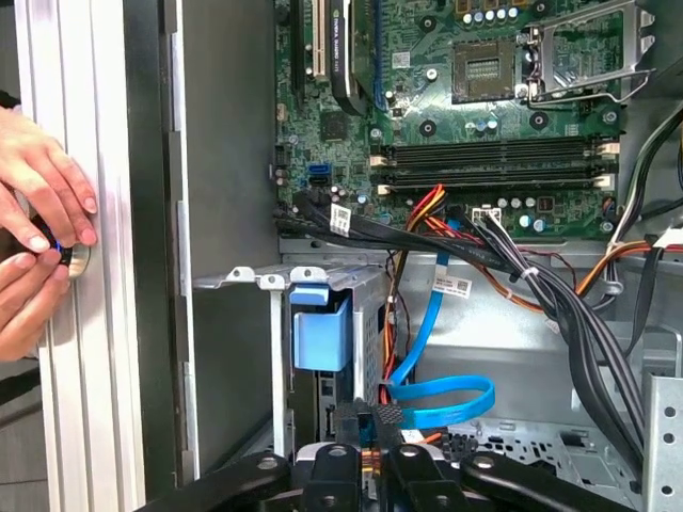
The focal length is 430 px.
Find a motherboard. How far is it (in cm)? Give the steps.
Location: (407, 96)
Edges: (276, 115), (622, 122)
Size in the image = sqrt((622 - 276)^2 + (122 - 115)^2) = 346 px
Physical size: about 24.4 cm
Depth = focal length * physical size / size in the image = 430 * 24.4 / 346 = 30.3 cm
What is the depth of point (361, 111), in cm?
28.7
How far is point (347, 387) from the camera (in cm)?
20.2
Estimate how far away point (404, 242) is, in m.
0.25
